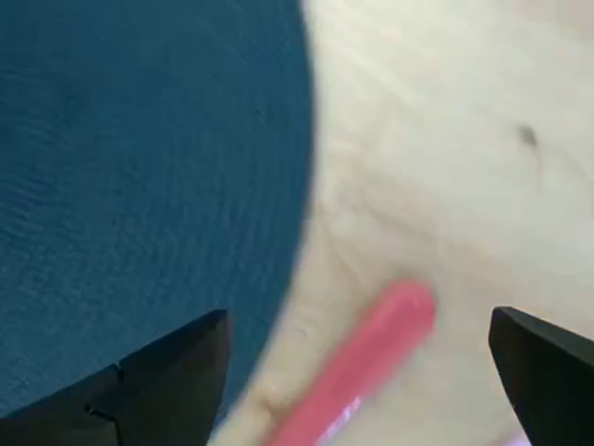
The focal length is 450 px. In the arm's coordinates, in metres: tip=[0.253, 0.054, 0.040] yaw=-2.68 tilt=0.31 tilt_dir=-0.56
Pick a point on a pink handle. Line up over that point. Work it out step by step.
Pink handle: pixel (394, 328)
Where the gripper would land: (368, 289)
Error right in the picture ≈ 0.009 m
Error up in the picture ≈ -0.013 m
Picture right, in the arm's axes = (cos(yaw), sin(yaw)) = (cos(-2.68), sin(-2.68)) = (-0.895, -0.445)
Picture up, in the arm's axes = (-sin(yaw), cos(yaw)) = (0.445, -0.895)
Move = error right * picture right + error up * picture up = 0.009 * (-0.895, -0.445) + (-0.013) * (0.445, -0.895) = (-0.014, 0.008) m
New position = tip + move = (0.253, 0.054) + (-0.014, 0.008) = (0.239, 0.062) m
Length of the move = sqrt((-0.014)^2 + 0.008^2) = 0.016 m
Lined up before moving (within 0.02 m)? 0.016 < 0.02, so yes
